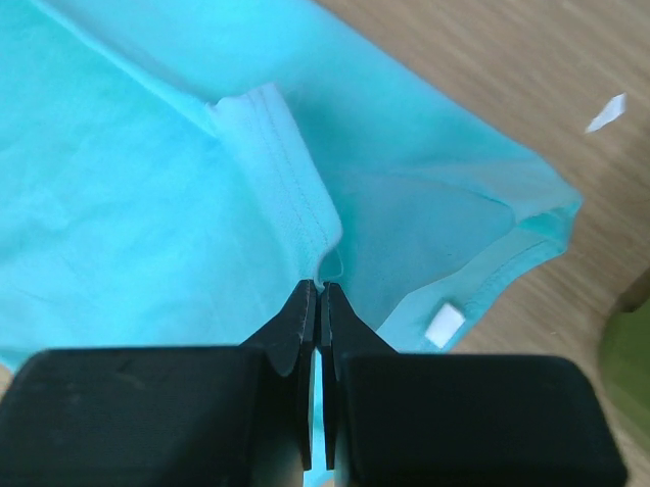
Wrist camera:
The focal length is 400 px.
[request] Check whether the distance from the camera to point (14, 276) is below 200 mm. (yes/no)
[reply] No.
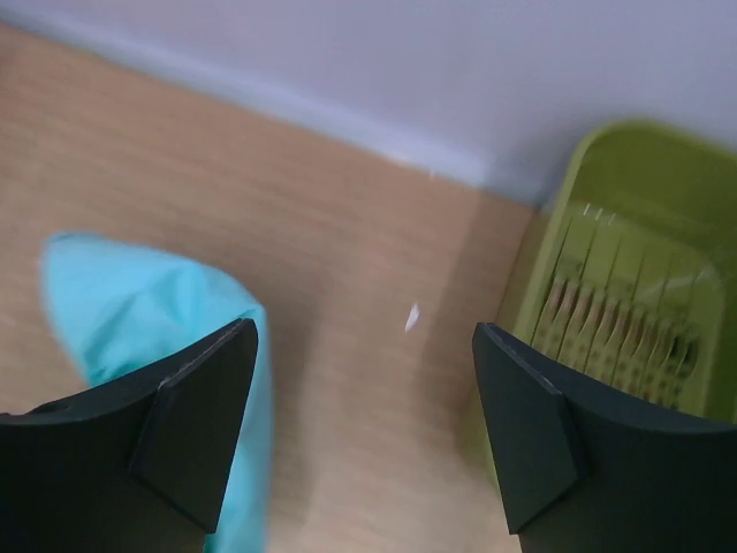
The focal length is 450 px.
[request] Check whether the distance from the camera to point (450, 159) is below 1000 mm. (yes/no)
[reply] Yes.
